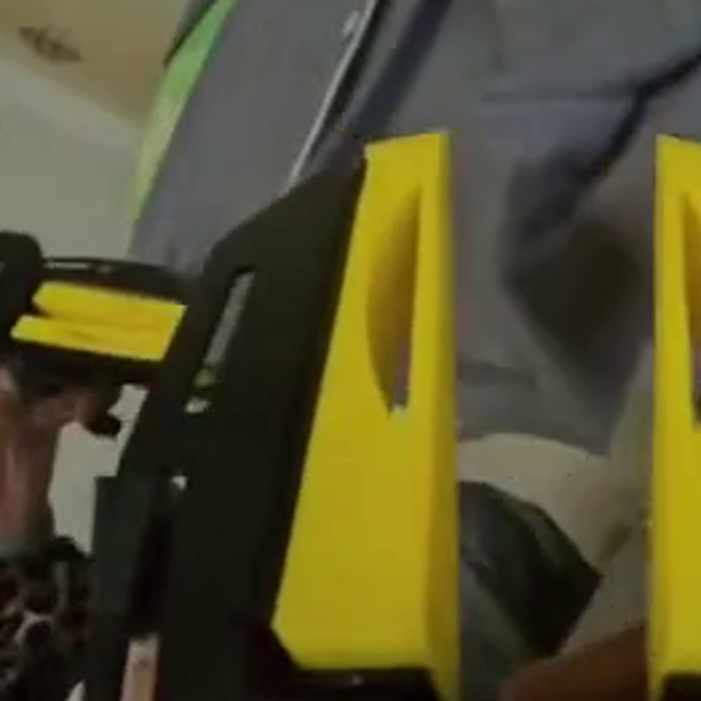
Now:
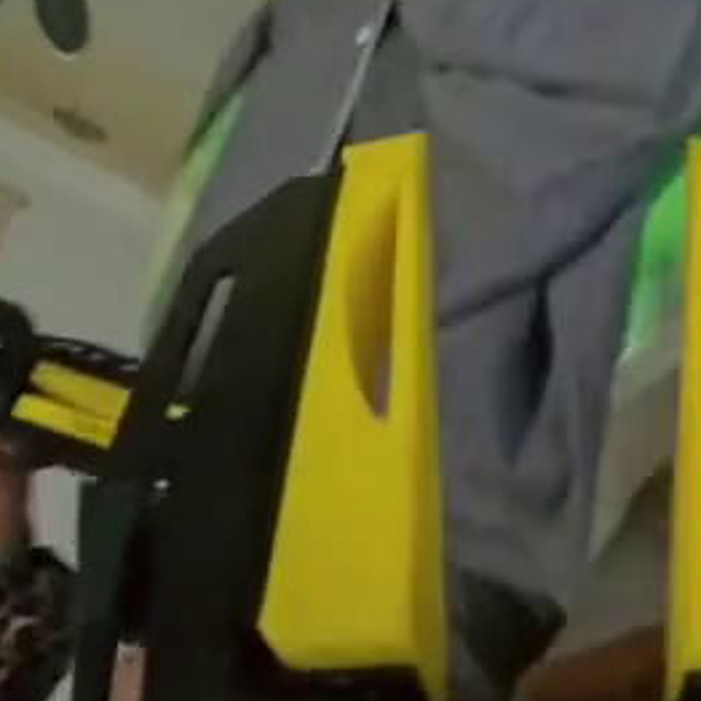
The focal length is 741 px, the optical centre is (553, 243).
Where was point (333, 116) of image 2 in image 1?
out of view
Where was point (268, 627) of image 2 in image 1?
on the gripper
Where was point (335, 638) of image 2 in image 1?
on the gripper
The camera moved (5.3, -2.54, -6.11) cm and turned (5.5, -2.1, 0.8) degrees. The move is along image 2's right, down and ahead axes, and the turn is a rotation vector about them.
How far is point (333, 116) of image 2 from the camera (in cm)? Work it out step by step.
Match in image 1: out of view, so can't triangulate
Estimated depth ≈ 45.7 cm
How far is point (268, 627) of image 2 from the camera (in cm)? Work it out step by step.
Match in image 1: it moves with the camera, so can't triangulate
Estimated depth ≈ 6.0 cm
